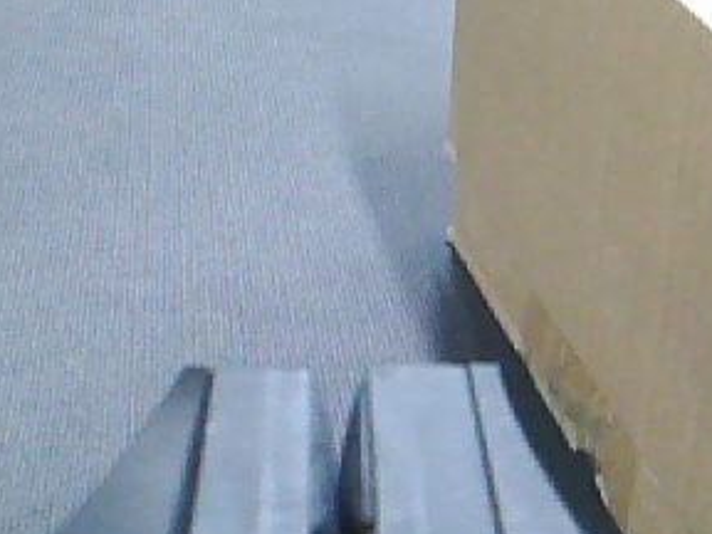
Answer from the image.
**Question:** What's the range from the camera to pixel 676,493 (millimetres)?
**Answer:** Around 372 mm

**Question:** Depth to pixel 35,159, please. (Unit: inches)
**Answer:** Around 23.9 in

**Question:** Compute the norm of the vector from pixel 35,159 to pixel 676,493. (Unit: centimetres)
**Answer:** Around 36.3 cm

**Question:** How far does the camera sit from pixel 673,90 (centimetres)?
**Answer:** Around 32.5 cm

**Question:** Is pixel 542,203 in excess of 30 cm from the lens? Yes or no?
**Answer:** Yes

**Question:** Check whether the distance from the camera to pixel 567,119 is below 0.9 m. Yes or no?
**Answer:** Yes

